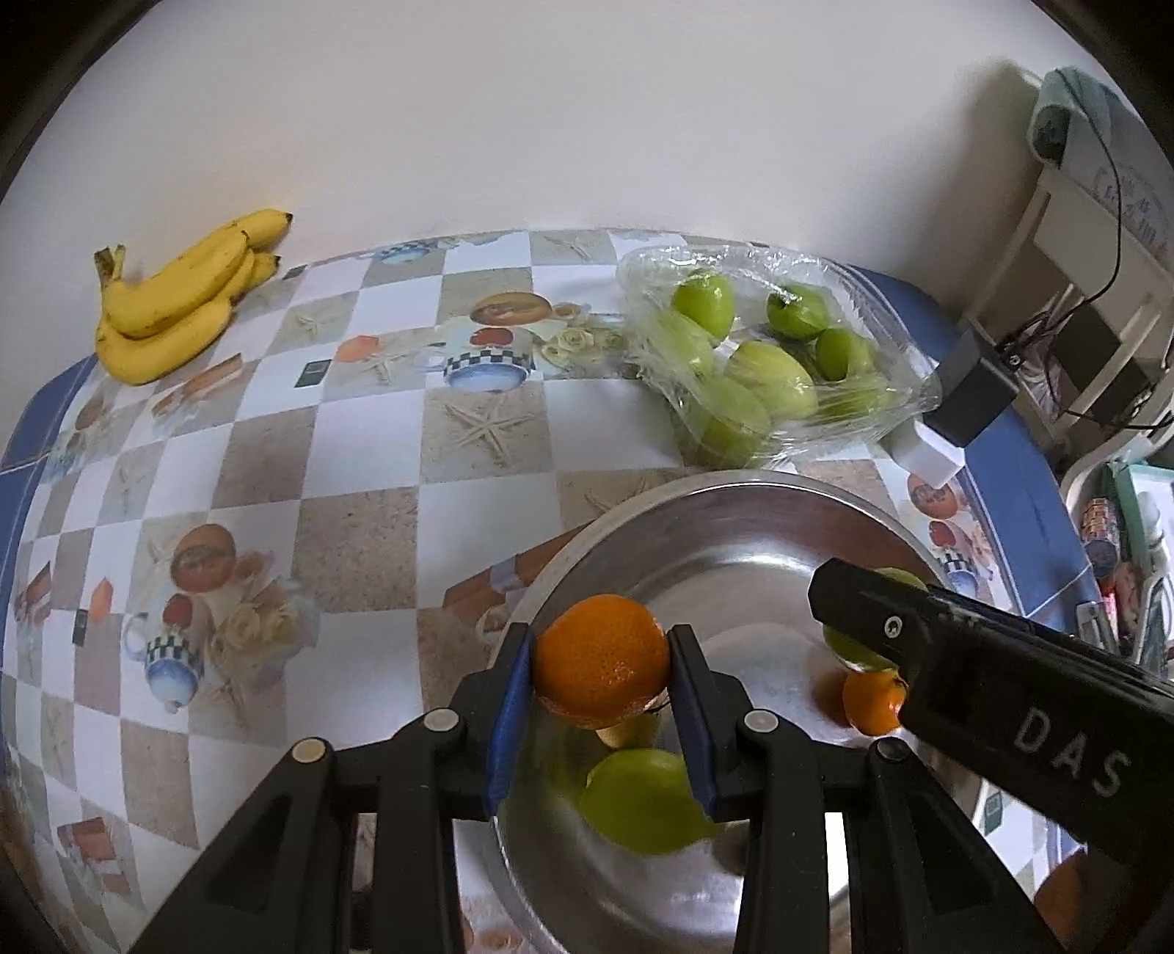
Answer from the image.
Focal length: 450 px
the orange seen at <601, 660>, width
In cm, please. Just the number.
3.5
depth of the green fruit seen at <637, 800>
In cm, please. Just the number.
12.5
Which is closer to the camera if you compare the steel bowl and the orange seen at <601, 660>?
orange
